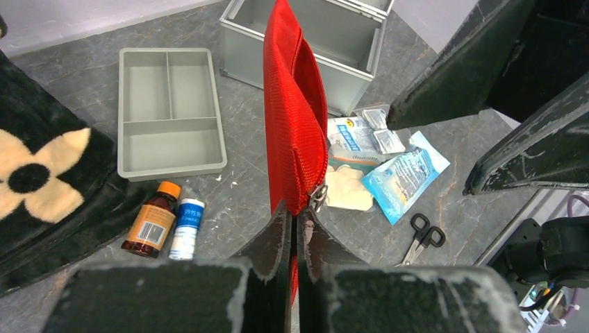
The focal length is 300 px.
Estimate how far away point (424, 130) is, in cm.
60.3
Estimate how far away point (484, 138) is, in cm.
63.4
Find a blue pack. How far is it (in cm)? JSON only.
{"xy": [397, 182], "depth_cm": 51.1}
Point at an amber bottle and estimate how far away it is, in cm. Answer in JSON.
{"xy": [154, 221], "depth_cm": 37.6}
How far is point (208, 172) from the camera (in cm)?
44.8
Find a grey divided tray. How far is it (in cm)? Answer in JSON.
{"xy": [170, 130], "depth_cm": 47.1}
